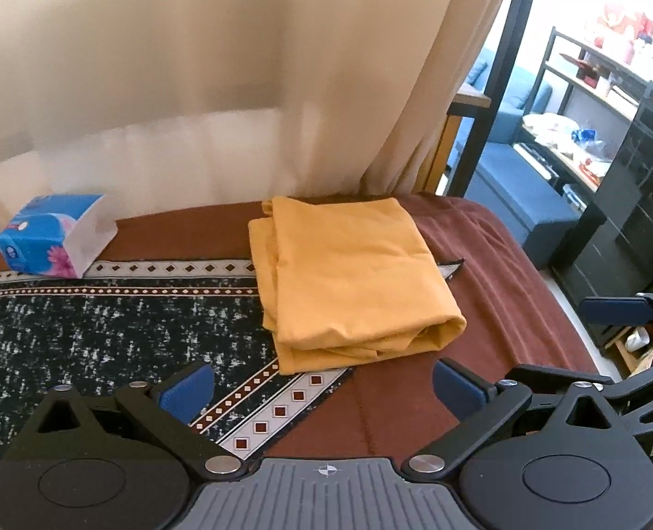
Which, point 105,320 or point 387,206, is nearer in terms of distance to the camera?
point 105,320

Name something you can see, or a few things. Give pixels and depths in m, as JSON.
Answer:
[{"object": "worktop", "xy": [501, 281], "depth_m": 0.400}]

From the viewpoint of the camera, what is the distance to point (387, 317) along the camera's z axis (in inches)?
12.17

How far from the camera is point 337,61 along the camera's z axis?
320 mm

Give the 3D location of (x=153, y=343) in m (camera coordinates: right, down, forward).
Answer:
(-0.158, 0.070, 0.283)

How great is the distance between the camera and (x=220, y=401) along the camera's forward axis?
25.9 centimetres

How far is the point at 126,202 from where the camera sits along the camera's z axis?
395mm

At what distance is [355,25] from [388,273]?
263mm

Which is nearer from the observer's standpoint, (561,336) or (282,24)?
(282,24)

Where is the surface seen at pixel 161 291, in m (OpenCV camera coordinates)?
(-0.167, 0.026, 0.322)

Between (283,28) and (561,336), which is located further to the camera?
(561,336)

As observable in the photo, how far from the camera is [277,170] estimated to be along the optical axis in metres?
0.42

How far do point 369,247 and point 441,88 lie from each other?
20.5cm

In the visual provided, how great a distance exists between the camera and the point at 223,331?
305 mm

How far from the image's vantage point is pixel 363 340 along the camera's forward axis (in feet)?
0.96

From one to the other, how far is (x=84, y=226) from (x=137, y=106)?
15.0cm

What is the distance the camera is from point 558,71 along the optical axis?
1275 mm

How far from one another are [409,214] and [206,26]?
34.6 cm
